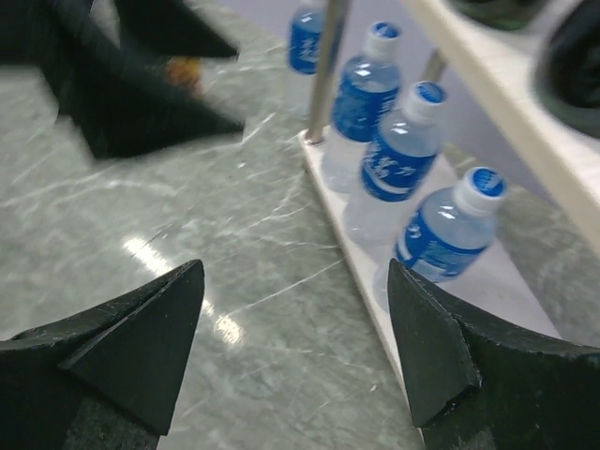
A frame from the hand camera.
The white cap seen at 480,192 has a width of 3.0 centimetres.
Straight-line distance, the bottle seen at 369,86 to the white cap seen at 480,192: 16.5 centimetres.
The camera is separated from the white cap seen at 480,192 by 24.6 centimetres.
